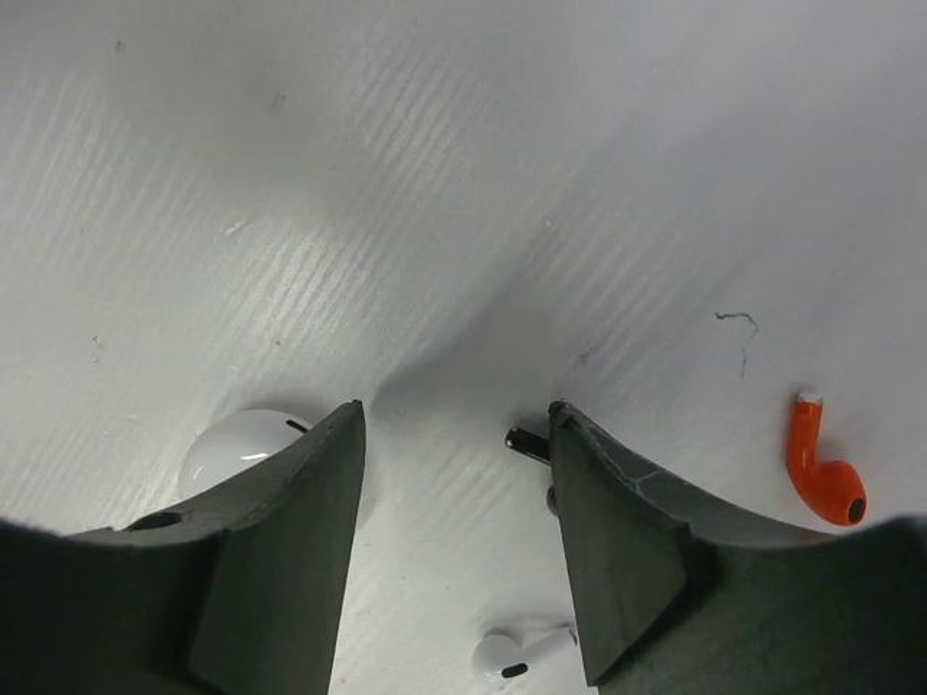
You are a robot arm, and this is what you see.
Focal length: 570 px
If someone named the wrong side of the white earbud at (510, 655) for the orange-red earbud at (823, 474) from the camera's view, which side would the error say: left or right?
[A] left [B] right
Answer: [A] left
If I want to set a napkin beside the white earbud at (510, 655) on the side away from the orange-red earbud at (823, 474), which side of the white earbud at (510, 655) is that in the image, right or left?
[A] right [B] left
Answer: [B] left
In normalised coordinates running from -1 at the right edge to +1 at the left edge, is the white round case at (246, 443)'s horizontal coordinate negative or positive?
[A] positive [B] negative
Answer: [A] positive
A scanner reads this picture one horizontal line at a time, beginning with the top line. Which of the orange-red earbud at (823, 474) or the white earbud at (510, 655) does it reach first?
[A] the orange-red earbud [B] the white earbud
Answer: [A] the orange-red earbud
